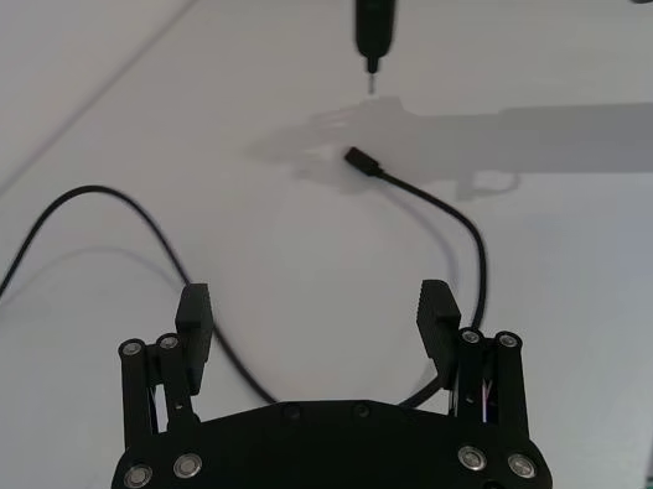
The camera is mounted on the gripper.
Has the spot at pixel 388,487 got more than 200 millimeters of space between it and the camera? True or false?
False.
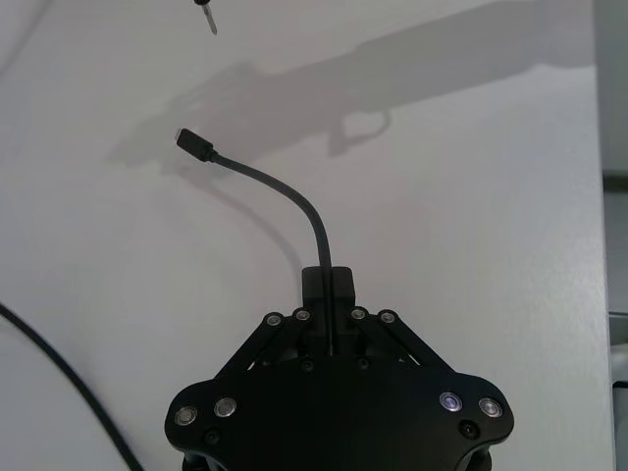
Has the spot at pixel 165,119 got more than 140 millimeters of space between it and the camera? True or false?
True.
